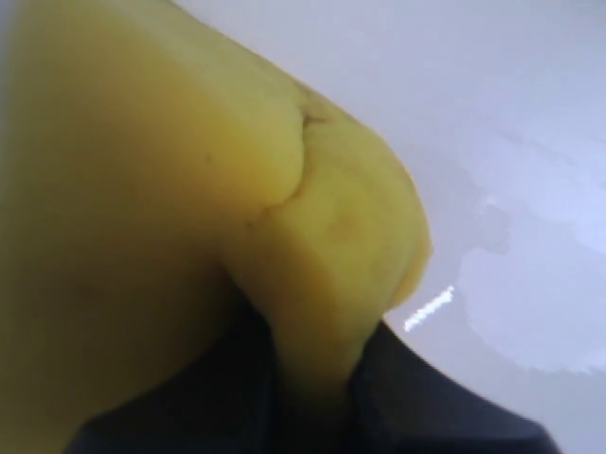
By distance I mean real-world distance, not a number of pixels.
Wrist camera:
Q: distance between the spot at <380, 20> and the spot at <539, 121>? Tell me briefly. It comes to 52 mm.
What distance is the spot at <455, 330> from the camera at? Tell me briefly. The depth is 147 mm.
Need depth of the spot at <408, 46> from the camera. Tell me briefly. It's roughly 129 mm from the lens.
For the log: distance between the spot at <458, 45> and the spot at <408, 46>? Tell me briefly. Approximately 13 mm.
Please tell me the depth of the spot at <458, 45> as seen from the camera. Tell me briefly. I'd estimate 128 mm.
